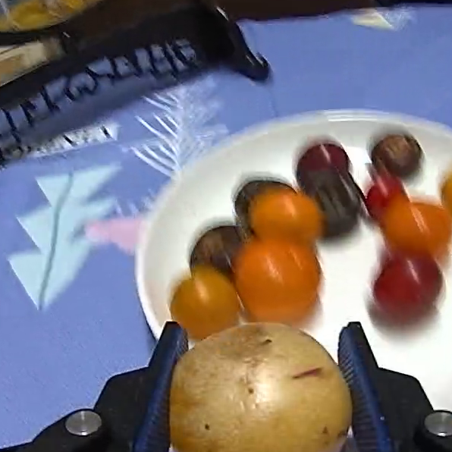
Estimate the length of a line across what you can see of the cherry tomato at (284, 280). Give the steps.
Actual size ≈ 4.5 cm
Opposite edges: (234, 278), (320, 283)
Size in the image = √((320 - 234)² + (283 - 278)²) = 86 px
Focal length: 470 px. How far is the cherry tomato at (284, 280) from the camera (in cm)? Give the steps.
Depth = focal length · actual size / size in the image = 470 · 4.5 / 86 = 24.6 cm
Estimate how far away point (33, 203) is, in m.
0.391
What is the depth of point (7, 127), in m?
0.435
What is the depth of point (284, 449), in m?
0.085
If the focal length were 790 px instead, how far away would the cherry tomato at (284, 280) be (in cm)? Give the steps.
Depth = focal length · actual size / size in the image = 790 · 4.5 / 86 = 41.3 cm
